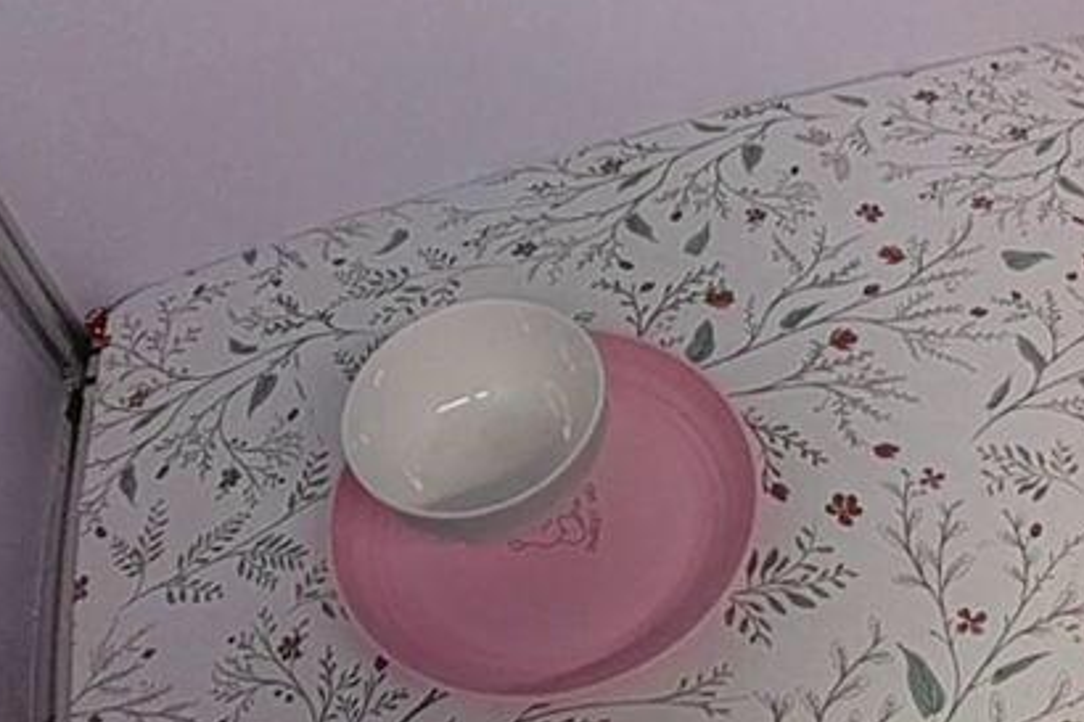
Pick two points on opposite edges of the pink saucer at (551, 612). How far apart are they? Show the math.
Real size ≈ 19.0 cm
Edges: (371, 635), (745, 432)
Size in the image = sqrt((745 - 371)^2 + (635 - 432)^2) = 426 px
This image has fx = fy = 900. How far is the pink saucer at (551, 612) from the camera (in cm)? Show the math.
Distance = focal length * real size / size in the image = 900 * 19.0 / 426 = 40.1 cm
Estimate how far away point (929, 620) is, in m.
0.36
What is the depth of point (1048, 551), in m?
0.38
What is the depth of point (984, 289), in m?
0.49
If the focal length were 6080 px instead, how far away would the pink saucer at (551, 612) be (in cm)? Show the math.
Distance = focal length * real size / size in the image = 6080 * 19.0 / 426 = 271.2 cm
